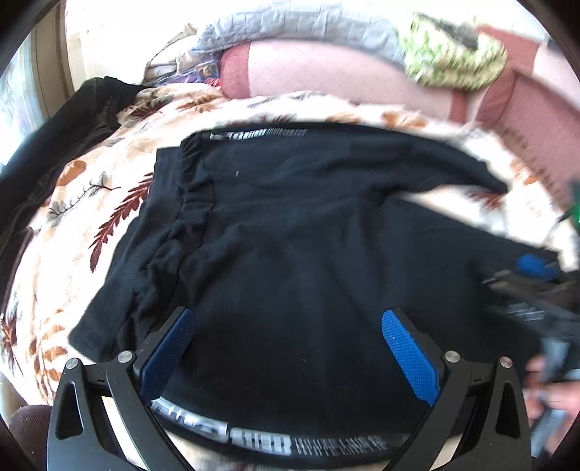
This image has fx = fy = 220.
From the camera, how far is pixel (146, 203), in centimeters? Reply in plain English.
Pixel (146, 203) has a depth from the camera of 16.3 centimeters.

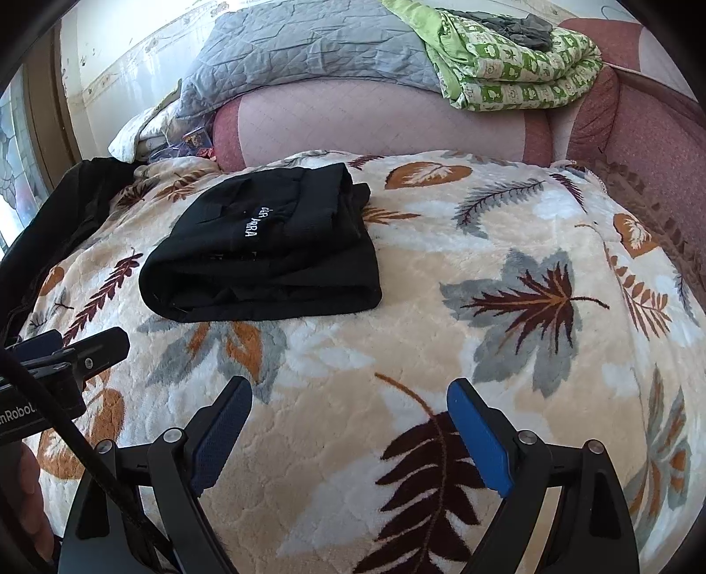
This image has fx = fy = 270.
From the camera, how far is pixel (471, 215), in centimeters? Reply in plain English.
Pixel (471, 215) has a depth from the camera of 27.0 centimeters.

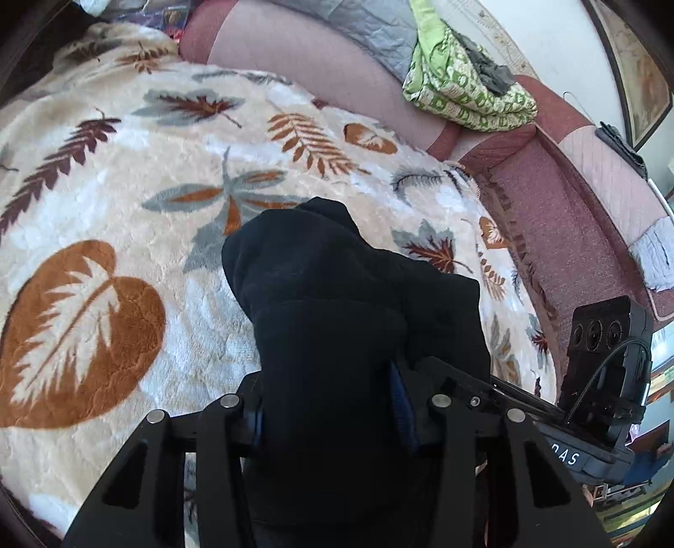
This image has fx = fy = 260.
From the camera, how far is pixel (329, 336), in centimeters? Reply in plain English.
Pixel (329, 336) has a depth from the camera of 9.6 centimeters.

